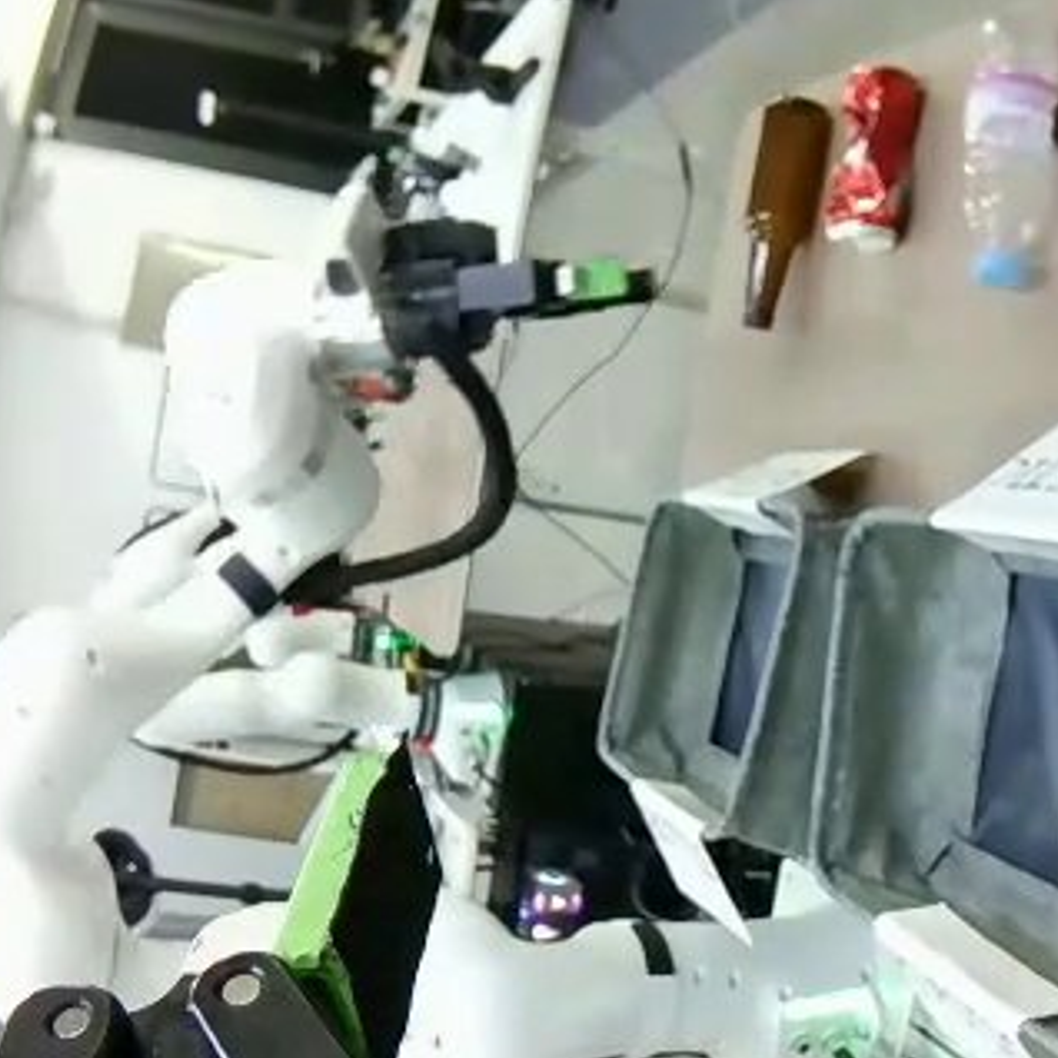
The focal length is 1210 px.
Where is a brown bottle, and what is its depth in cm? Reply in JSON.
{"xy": [783, 204], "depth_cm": 98.1}
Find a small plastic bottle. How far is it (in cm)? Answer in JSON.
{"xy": [1013, 104], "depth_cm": 68.6}
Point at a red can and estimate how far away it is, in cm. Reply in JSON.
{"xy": [866, 214], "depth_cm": 83.7}
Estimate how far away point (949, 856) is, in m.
0.677
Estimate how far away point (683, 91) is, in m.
3.655
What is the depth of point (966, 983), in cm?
53.2
